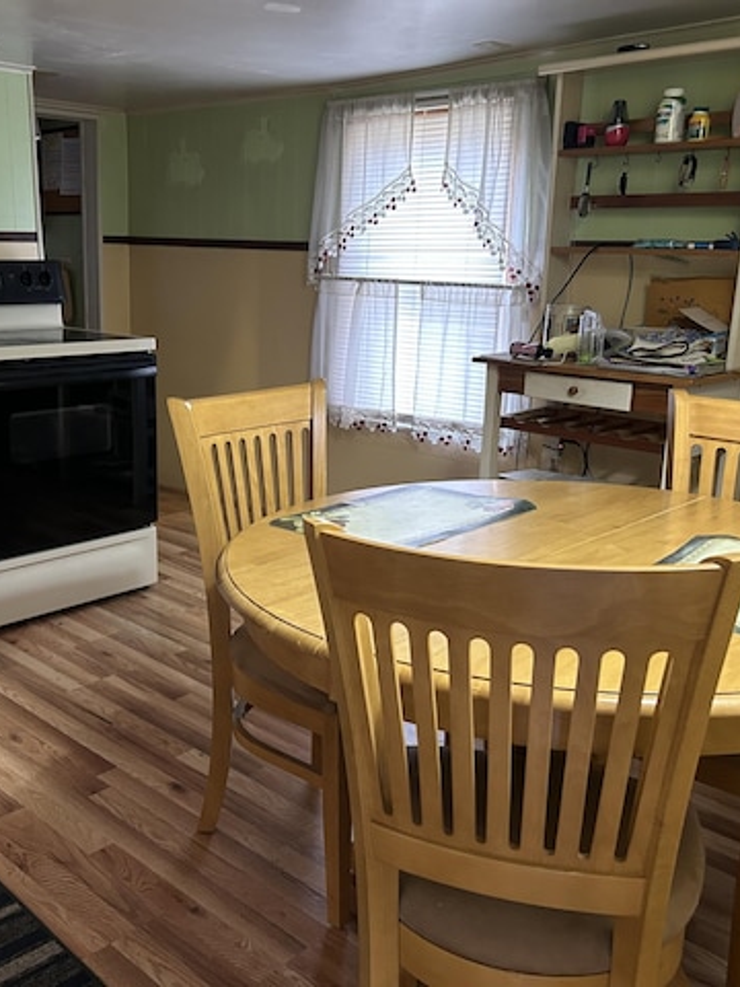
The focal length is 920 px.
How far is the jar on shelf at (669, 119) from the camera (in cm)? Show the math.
Edges: (671, 87), (668, 143)
True size ≈ 18.5 cm
Apparent size = √((671 - 668)² + (143 - 87)²) = 56 px
Distance = focal length · true size / apparent size = 920 · 18.5 / 56 = 303.9 cm
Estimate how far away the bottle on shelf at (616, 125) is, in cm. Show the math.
Edges: (616, 99), (616, 147)
True size ≈ 16.0 cm
Apparent size = 147 - 99 = 48 px
Distance = focal length · true size / apparent size = 920 · 16.0 / 48 = 306.7 cm
